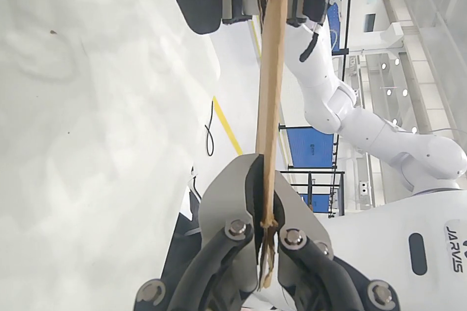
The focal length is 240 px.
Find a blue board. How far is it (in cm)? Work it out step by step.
Pixel: (311, 146)
Endpoints: (290, 147), (332, 148)
Size in the image = √((332 - 290)² + (148 - 147)²) = 42 px
Actual size ≈ 77.3 cm
Distance = focal length · actual size / size in the image = 240 · 77.3 / 42 = 441.7 cm
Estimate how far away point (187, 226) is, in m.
0.95
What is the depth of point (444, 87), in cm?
479.8
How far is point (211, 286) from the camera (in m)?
0.07
